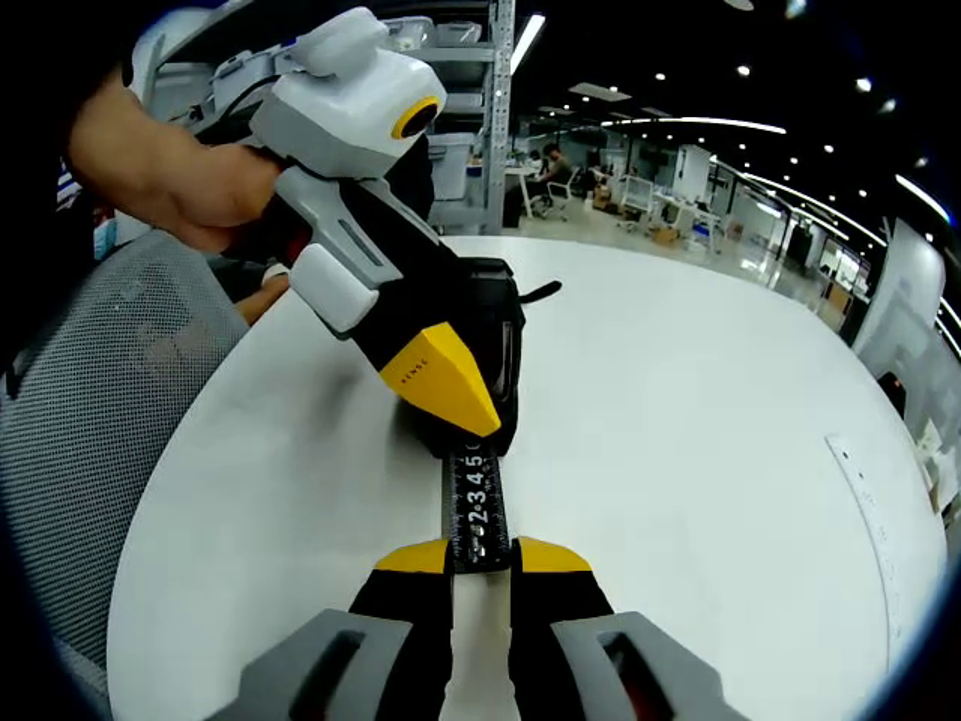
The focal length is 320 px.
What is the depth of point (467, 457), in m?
0.15
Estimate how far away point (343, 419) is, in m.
0.18
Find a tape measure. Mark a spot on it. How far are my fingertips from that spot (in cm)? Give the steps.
Where the fingertips would meet: at (496, 528), depth ≈ 12.5 cm
Tape measure: at (478, 533), depth ≈ 11.2 cm
Forward = object depth - fingertip depth = 11.2 - 12.5 = -1.3 cm
Right of the fingertips ≈ -0.7 cm
Down from the fingertips ≈ -0.4 cm
Straight-line distance = sqrt(forward^2 + right^2 + down^2) = sqrt((-1.3)^2 + (-0.7)^2 + (-0.4)^2) = 1.5 cm
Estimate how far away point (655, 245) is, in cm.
341.9
